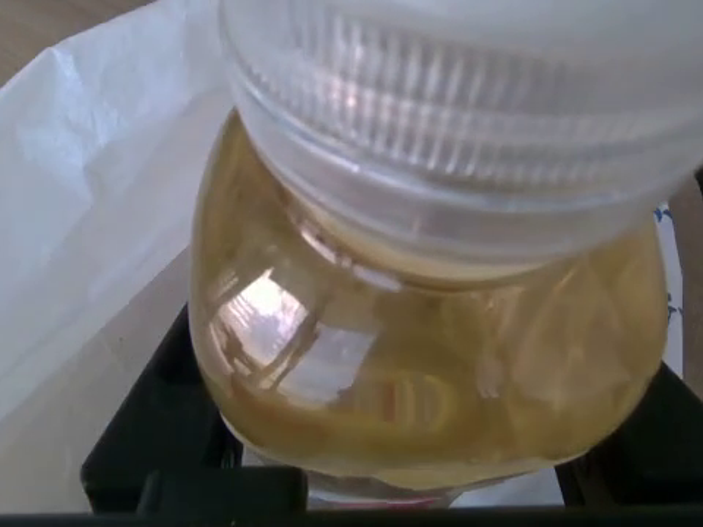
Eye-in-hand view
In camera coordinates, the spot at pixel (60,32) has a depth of 29.3 cm.
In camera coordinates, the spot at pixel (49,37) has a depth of 29.1 cm.
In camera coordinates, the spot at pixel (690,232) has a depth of 23.5 cm.
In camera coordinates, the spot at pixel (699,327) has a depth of 20.9 cm.
